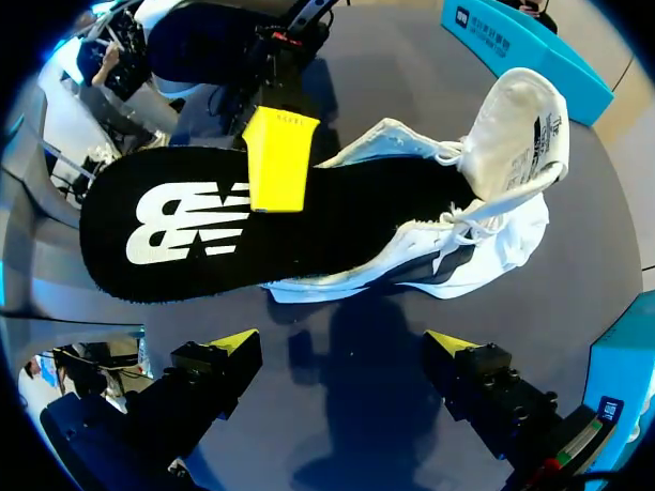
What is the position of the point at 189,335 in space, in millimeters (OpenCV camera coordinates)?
(-170, 107, 223)

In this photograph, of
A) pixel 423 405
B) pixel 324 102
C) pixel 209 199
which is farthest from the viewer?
pixel 324 102

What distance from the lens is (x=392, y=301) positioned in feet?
0.638

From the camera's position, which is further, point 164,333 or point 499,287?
point 164,333

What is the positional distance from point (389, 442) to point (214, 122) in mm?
503

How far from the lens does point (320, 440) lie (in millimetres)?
170

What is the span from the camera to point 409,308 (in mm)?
190

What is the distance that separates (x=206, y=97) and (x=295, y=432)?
572 mm

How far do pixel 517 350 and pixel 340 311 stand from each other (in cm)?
19.8

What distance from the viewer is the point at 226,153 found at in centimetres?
8.0

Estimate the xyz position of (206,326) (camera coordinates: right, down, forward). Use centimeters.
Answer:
(-14.2, 9.2, 22.1)

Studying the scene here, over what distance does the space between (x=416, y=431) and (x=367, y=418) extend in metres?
0.055

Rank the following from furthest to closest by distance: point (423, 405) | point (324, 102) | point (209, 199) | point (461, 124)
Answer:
1. point (324, 102)
2. point (461, 124)
3. point (423, 405)
4. point (209, 199)

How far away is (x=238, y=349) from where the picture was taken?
0.082 metres

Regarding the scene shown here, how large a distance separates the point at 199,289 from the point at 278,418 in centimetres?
20.2

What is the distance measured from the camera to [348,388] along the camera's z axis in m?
0.181

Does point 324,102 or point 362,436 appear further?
point 324,102

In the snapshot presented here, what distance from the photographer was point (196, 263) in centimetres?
6.9

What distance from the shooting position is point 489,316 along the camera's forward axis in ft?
0.562

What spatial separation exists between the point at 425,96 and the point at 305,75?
0.197 m

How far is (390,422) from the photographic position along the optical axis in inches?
6.46

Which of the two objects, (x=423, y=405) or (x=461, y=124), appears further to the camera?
(x=461, y=124)

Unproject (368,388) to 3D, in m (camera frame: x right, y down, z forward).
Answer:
(0.037, 0.134, 0.178)
